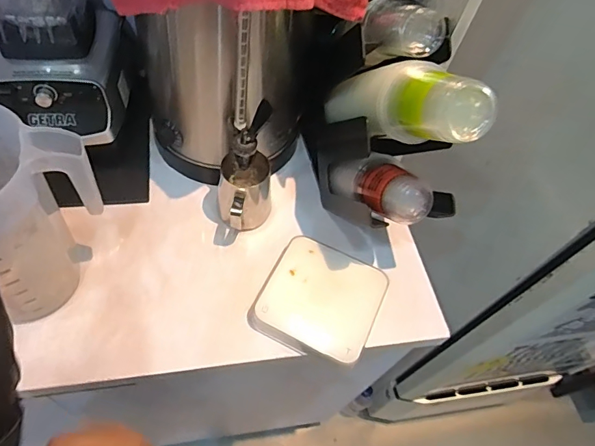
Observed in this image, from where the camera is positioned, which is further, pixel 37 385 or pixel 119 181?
pixel 119 181

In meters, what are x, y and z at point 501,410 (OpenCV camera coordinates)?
(0.723, 0.669, 1.632)

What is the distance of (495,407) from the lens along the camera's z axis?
64.15 inches

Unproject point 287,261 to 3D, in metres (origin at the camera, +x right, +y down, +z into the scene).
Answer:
(-0.017, 0.057, 0.656)

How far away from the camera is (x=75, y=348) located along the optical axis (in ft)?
1.887

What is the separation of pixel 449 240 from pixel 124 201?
23.78 inches

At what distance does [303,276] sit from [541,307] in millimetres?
374

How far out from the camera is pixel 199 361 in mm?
587

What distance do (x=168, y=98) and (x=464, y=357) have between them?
76.0cm

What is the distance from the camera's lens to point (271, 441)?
4.527ft

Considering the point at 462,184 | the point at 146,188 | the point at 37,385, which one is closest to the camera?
the point at 37,385

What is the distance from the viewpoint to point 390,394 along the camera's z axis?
1247 millimetres

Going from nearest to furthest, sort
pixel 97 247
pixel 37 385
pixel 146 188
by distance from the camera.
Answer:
pixel 37 385
pixel 97 247
pixel 146 188

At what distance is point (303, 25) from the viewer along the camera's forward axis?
1.967 feet

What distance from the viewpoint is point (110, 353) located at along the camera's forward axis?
22.90 inches

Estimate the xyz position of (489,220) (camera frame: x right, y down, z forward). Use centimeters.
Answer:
(32.7, -0.4, 78.1)

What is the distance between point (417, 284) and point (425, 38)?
14.32 inches

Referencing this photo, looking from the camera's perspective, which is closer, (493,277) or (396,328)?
(396,328)

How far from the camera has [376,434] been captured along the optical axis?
58.19 inches

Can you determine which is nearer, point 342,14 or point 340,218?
point 342,14

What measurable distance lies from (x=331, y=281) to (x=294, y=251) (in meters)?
0.072

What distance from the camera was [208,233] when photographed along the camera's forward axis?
705 mm

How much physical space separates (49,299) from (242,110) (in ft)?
1.209
